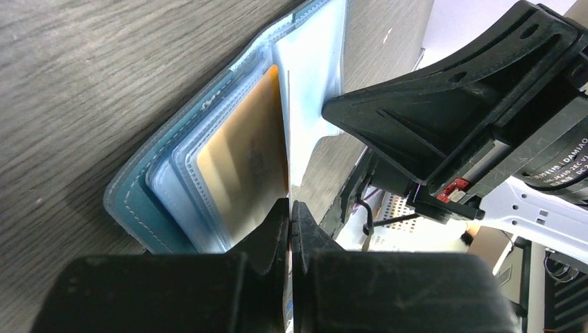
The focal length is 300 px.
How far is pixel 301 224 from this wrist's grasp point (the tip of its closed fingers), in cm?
4.6

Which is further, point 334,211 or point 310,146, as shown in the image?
point 334,211

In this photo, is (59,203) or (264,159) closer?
(59,203)

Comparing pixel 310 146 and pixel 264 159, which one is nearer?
pixel 264 159

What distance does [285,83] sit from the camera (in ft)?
0.432

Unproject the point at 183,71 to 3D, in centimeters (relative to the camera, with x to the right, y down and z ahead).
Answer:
(-3.4, -3.0, 9.2)

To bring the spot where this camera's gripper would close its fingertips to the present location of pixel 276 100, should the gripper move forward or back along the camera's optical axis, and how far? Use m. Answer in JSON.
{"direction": "back", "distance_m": 0.019}

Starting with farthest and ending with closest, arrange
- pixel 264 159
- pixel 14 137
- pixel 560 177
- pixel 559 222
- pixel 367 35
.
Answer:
1. pixel 559 222
2. pixel 367 35
3. pixel 560 177
4. pixel 264 159
5. pixel 14 137

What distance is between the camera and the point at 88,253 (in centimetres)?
8.5

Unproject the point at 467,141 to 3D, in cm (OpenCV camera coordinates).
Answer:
(9.5, -1.4, 16.3)

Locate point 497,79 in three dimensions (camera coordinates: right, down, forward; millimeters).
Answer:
(102, -44, 148)

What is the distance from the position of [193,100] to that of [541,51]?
150 millimetres

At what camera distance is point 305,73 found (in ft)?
0.496

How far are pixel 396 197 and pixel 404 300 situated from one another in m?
0.824

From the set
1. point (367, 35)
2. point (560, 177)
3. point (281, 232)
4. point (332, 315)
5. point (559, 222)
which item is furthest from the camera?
point (559, 222)

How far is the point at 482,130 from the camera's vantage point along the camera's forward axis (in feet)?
0.515

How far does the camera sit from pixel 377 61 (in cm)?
30.3

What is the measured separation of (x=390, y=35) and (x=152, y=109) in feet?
0.961

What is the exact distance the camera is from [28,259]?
0.071m

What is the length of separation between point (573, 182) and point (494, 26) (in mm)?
94

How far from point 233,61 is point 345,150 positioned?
0.222 metres

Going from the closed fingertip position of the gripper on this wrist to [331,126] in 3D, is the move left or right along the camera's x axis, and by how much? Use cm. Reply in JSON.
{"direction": "right", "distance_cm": 3.1}

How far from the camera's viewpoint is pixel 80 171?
2.93 inches

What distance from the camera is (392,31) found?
314 mm

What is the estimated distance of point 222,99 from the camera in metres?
0.102

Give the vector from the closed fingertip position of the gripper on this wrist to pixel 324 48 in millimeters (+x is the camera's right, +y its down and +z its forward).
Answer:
(20, -83, 15)

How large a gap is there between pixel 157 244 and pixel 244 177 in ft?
0.137
